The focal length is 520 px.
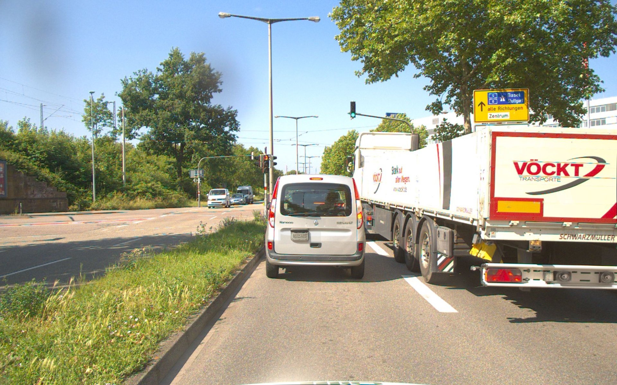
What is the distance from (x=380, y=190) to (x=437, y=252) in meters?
5.89

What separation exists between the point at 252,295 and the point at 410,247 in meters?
4.09

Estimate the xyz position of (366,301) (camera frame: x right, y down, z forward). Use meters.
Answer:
(0.88, 1.78, 8.62)

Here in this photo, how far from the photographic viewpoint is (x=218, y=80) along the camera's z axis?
7617cm

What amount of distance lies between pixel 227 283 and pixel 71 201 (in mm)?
42844

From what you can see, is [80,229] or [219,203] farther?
[219,203]

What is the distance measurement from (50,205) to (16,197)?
8.40 feet

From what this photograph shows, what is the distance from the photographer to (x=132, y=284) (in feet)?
22.7

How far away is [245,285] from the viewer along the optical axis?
8384 millimetres

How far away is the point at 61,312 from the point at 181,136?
68682 mm

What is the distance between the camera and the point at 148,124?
2804 inches

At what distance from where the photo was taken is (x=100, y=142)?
58.6m

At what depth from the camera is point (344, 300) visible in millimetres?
8002

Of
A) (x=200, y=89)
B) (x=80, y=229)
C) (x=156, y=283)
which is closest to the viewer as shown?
(x=156, y=283)

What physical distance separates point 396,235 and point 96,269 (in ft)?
21.4

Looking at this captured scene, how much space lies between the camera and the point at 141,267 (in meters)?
8.30

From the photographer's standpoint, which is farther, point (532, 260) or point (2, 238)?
point (2, 238)

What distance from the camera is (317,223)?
8.70 metres

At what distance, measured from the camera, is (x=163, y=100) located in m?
77.4

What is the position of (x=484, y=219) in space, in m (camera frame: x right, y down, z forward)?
(1.98, 0.33, 5.99)

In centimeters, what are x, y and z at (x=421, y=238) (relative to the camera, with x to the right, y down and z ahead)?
(197, 86, 946)

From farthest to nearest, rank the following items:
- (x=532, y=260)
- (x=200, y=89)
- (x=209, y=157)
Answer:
(x=200, y=89) → (x=209, y=157) → (x=532, y=260)

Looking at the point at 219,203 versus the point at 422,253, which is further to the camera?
the point at 219,203
